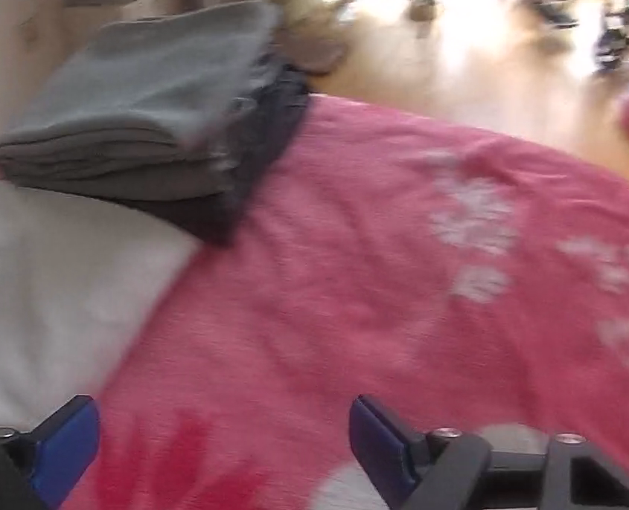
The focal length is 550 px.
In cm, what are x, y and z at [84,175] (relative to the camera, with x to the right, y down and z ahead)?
(-16.9, -6.0, 38.5)

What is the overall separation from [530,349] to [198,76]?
30.2 centimetres

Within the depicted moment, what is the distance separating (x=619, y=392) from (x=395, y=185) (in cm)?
25.0

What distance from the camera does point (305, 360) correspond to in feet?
1.143

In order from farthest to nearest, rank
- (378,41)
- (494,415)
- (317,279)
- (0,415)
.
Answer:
(378,41) > (317,279) > (494,415) > (0,415)

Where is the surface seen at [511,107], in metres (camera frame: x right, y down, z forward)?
(0.584, -0.428, 1.519)

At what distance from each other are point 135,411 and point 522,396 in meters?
0.243

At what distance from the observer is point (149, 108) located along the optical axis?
1.201ft

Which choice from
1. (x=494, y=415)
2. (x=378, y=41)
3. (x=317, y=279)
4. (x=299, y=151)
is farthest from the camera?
(x=378, y=41)

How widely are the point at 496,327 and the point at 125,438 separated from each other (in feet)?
0.837

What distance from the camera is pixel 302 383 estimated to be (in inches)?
13.28

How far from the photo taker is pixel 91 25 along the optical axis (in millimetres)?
1243

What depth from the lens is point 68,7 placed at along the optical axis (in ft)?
3.990

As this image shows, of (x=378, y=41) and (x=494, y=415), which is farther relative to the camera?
(x=378, y=41)

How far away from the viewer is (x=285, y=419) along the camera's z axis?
12.59 inches

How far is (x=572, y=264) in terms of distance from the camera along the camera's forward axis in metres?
0.413

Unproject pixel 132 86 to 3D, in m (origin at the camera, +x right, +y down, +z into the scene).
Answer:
(-0.137, -0.131, 0.397)

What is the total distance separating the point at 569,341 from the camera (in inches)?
14.14

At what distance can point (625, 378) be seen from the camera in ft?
1.085

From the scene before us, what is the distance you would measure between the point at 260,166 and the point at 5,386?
0.239m

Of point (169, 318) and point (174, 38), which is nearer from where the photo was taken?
point (169, 318)

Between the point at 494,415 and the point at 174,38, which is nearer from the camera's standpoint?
the point at 494,415

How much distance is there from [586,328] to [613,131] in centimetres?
137.5
